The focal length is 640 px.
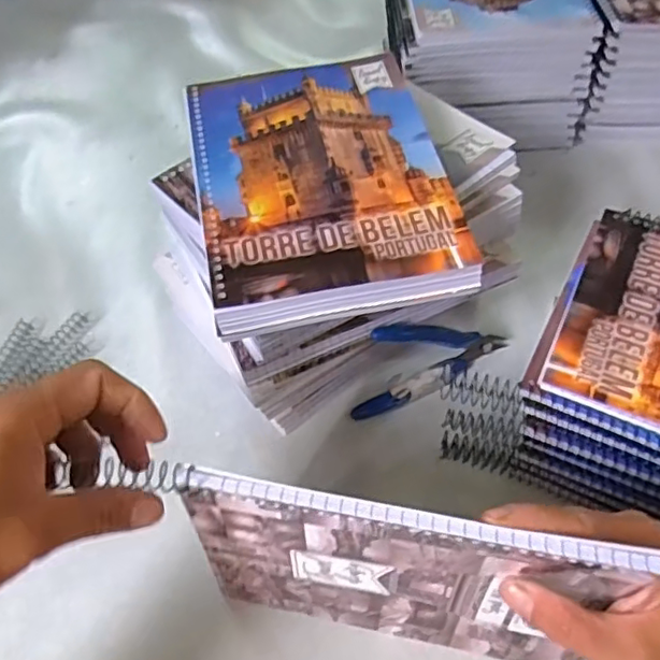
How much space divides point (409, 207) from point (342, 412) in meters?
0.151

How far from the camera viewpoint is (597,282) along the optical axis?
0.389 meters

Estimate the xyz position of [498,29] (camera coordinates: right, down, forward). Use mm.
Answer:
(133, -237, 502)

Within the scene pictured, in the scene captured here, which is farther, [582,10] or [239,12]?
[239,12]

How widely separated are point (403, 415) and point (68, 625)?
24.1 centimetres

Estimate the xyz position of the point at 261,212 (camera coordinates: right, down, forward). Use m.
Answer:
(-0.039, -0.068, 0.366)

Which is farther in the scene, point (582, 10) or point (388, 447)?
point (582, 10)

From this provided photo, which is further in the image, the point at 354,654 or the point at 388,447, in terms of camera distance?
the point at 388,447

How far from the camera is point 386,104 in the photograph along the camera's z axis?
416 millimetres

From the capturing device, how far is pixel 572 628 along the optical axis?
26.1cm

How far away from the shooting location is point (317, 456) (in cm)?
42.0

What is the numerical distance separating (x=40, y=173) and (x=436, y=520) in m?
0.512

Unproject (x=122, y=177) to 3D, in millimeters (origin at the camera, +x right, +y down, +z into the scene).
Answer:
(-192, -140, 586)

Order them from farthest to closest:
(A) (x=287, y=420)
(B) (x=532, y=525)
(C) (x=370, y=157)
1. (A) (x=287, y=420)
2. (C) (x=370, y=157)
3. (B) (x=532, y=525)

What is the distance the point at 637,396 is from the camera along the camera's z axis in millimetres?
344

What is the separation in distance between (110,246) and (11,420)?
1.075 feet

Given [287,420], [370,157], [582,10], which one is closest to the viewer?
[370,157]

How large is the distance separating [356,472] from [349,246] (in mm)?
157

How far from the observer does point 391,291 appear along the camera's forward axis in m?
0.342

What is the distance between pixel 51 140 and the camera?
0.624m

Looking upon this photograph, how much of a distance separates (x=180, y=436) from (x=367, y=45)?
0.470 m

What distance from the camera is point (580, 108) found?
1.818 feet

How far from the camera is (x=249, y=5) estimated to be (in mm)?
740
